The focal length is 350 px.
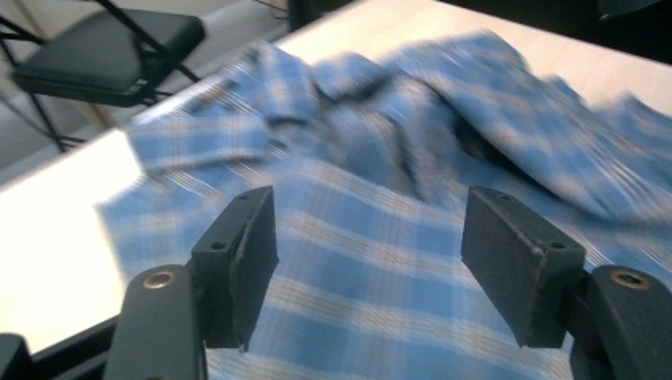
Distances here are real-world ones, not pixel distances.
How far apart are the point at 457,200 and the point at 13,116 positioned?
1816mm

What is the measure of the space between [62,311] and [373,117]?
222 mm

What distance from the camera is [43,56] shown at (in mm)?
871

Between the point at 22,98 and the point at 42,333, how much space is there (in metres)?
1.219

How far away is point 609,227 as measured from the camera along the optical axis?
22.8 cm

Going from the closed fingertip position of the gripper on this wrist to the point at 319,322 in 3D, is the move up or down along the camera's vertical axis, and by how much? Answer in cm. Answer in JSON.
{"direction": "down", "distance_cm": 5.0}

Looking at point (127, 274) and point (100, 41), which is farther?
point (100, 41)

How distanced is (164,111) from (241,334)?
30.9 centimetres

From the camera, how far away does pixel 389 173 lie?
0.619 feet

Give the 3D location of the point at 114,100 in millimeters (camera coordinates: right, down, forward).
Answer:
(-532, -216, 820)

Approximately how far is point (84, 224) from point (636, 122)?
455 millimetres

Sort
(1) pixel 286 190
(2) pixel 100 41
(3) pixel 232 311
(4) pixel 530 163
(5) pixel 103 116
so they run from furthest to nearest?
(5) pixel 103 116 → (2) pixel 100 41 → (4) pixel 530 163 → (1) pixel 286 190 → (3) pixel 232 311

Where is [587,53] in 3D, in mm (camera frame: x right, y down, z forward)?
(280, -154, 381)

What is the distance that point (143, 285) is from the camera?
0.065 meters

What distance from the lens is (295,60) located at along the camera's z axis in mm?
310

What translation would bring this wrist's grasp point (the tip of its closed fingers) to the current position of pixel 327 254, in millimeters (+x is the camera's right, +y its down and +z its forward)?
(-14, 23, 51)

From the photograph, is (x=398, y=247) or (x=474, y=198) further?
(x=398, y=247)

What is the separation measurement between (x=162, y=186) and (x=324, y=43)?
26.0 centimetres

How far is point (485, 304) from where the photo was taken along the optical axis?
6.65 inches

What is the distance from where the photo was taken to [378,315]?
16.1 cm

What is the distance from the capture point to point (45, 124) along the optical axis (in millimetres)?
996

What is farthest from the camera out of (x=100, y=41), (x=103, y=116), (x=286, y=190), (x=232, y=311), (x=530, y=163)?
(x=103, y=116)

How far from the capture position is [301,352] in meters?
0.140

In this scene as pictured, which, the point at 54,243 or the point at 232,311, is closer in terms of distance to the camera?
the point at 232,311

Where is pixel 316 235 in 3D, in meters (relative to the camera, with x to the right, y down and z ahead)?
(-0.010, 0.022, 0.166)

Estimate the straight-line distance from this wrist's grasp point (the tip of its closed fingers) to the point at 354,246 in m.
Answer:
0.062

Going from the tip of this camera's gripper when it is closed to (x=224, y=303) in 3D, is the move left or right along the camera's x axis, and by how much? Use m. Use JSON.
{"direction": "left", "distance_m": 0.032}
